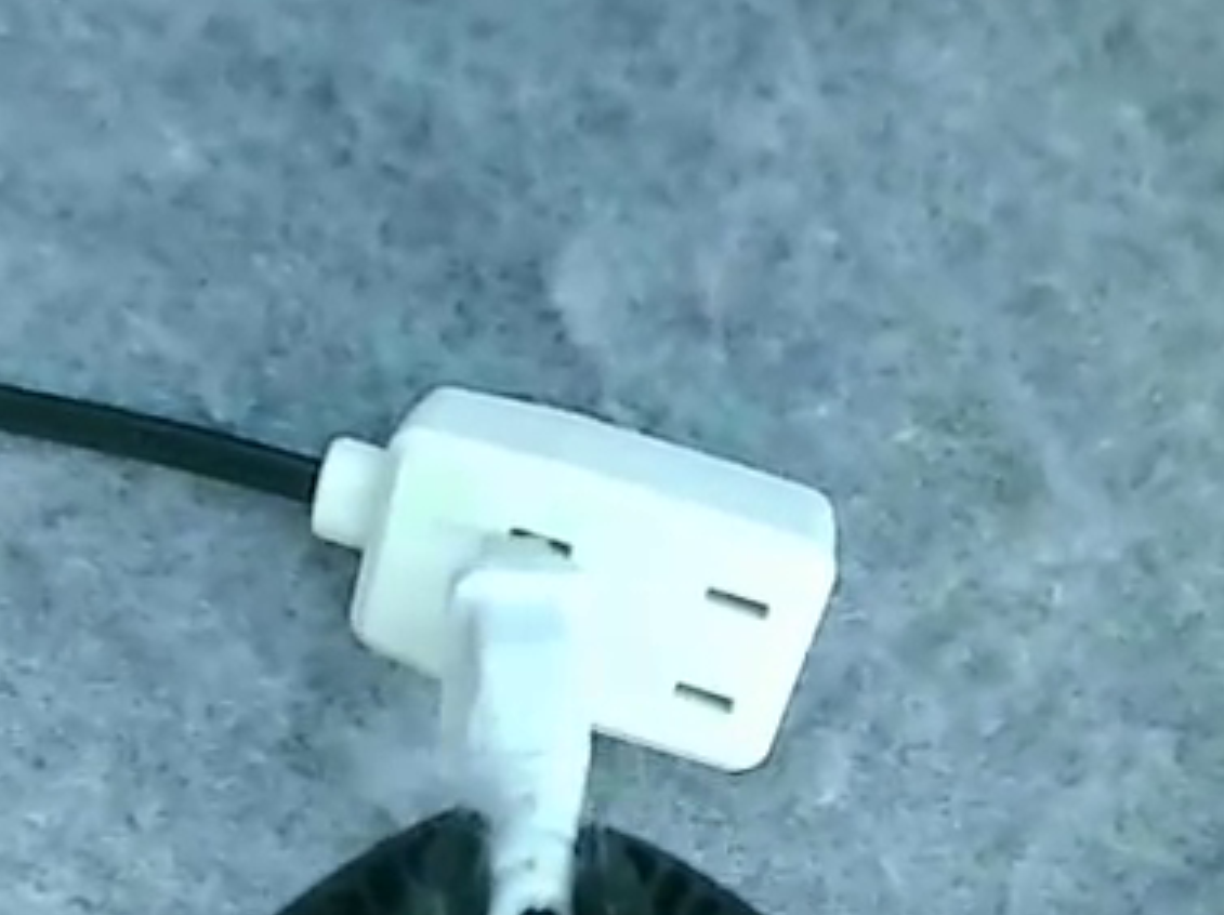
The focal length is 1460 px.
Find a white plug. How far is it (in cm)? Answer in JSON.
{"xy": [702, 553], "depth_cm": 15.0}
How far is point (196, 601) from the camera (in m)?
0.163
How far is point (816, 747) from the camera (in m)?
0.176
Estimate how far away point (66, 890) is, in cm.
18.0
